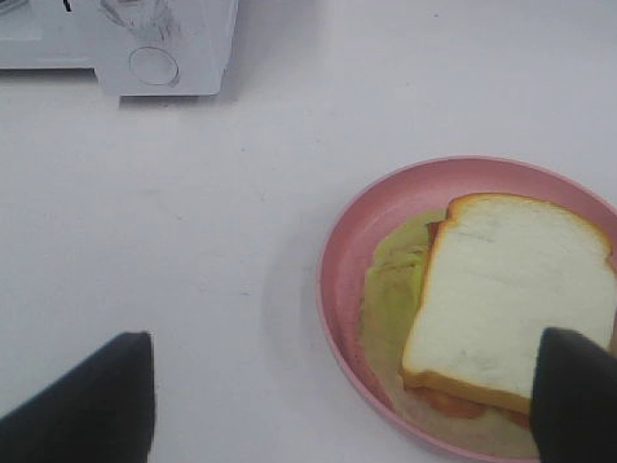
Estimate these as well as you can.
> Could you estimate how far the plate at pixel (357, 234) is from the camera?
Approximately 43 centimeters.
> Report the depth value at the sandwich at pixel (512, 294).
Approximately 35 centimeters.
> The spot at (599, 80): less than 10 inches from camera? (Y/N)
N.
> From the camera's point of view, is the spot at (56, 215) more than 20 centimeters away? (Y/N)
Y.
